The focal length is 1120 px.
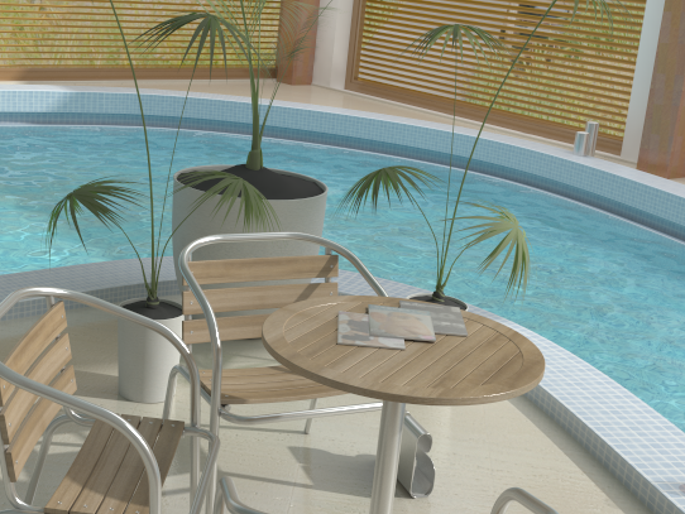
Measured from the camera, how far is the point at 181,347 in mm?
2998

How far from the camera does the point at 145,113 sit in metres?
10.8

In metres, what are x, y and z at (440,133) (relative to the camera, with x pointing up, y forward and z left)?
(1.14, 10.33, -0.89)

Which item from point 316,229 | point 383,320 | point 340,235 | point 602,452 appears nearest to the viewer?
point 383,320

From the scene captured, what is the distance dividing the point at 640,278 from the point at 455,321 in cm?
464

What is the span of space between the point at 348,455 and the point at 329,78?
31.2 feet

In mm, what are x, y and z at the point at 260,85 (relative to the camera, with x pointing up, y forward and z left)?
(1962, 12707, 930)

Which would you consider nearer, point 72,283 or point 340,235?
point 72,283

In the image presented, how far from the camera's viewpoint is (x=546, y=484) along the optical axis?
3.76 metres

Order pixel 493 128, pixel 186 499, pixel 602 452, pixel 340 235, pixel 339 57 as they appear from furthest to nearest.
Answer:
pixel 339 57, pixel 493 128, pixel 340 235, pixel 602 452, pixel 186 499

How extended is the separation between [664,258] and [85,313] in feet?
14.9

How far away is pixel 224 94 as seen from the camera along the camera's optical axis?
38.5 ft

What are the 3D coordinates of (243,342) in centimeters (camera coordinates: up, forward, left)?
(-36, 471, 42)

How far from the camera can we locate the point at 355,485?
3597mm

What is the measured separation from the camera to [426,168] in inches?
402

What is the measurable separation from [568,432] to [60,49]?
50.5 feet

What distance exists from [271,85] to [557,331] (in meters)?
7.35

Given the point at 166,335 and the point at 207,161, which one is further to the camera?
the point at 207,161

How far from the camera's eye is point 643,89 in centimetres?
983

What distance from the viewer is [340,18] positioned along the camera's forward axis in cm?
1273

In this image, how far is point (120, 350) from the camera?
4.00 m

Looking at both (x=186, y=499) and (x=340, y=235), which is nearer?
(x=186, y=499)

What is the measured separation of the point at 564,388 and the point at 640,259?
3647 millimetres
